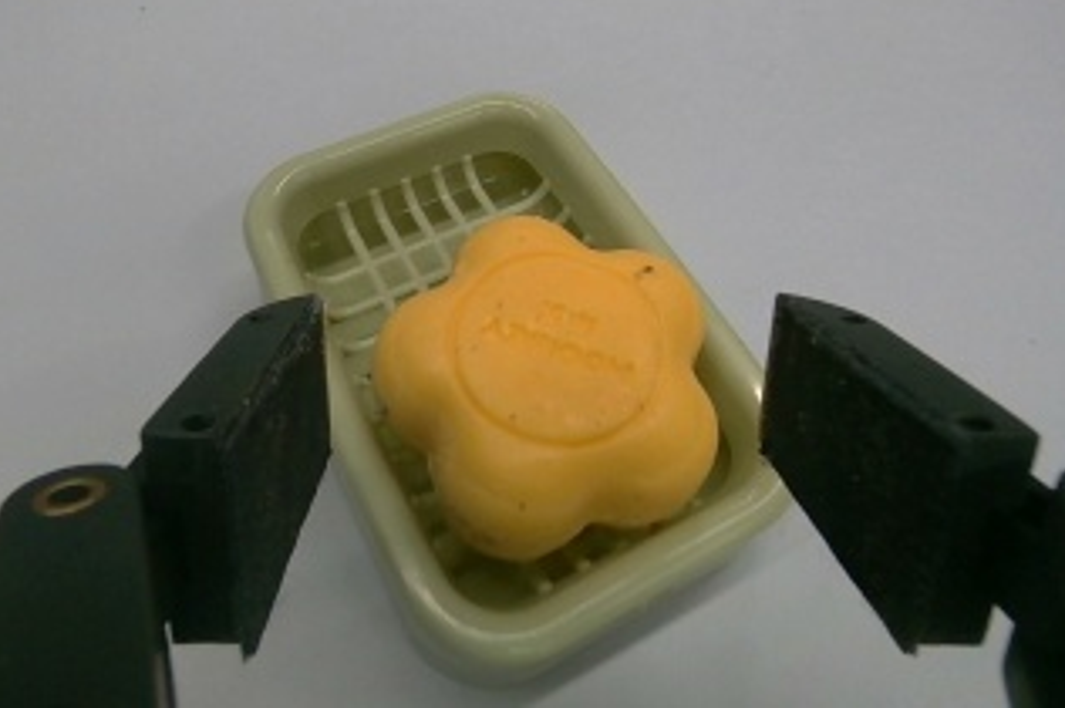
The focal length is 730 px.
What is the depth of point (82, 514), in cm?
6.4
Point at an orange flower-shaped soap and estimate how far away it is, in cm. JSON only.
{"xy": [547, 389], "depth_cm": 12.5}
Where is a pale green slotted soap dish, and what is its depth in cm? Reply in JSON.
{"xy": [311, 203], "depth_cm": 17.6}
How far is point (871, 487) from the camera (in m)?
0.08
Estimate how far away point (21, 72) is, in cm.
23.0
